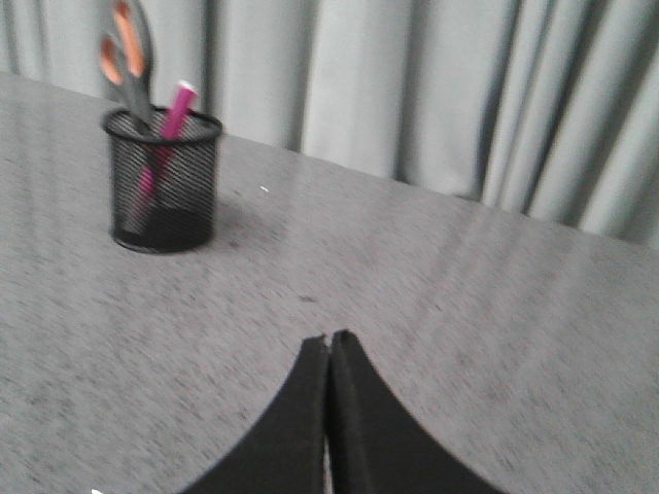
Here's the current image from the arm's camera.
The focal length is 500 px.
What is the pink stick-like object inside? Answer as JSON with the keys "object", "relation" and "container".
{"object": "pink stick-like object", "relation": "in", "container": "black mesh cup"}
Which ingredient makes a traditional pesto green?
Fresh basil
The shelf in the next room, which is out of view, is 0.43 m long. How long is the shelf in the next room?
0.43 m
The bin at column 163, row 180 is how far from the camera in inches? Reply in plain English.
That's 15.2 in.
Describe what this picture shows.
A black mesh cup holding a pink stick-like object and a grey and orange tool stands on a speckled grey surface, with a pale curtain behind it and a dark pointed gripper at the bottom edge.
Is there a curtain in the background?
Yes, a pale curtain hangs behind the surface.
